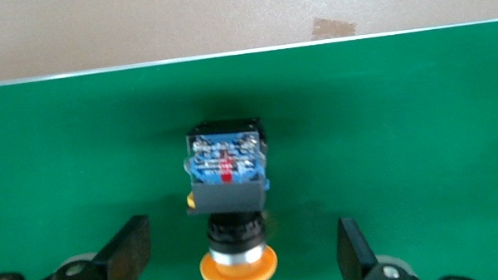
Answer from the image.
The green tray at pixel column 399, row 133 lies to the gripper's right.
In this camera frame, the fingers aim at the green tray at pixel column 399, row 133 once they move up.
